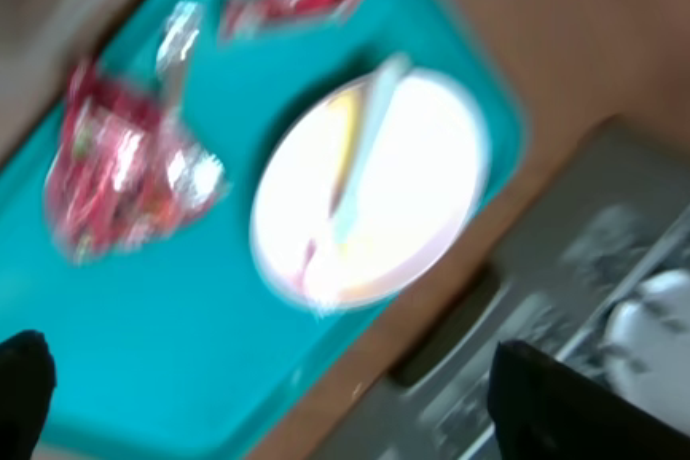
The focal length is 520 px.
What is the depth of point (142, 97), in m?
0.295
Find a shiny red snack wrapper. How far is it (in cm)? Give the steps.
Position in the image: (134, 182)
Edges: (53, 230), (164, 116)
Span in the image = sqrt((164 - 53)^2 + (230 - 116)^2) = 159 px
Physical span: about 9.3 cm
Distance = focal length * physical span / span in the image = 520 * 9.3 / 159 = 30.4 cm
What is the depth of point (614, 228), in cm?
41.6
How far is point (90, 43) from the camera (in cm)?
28.1
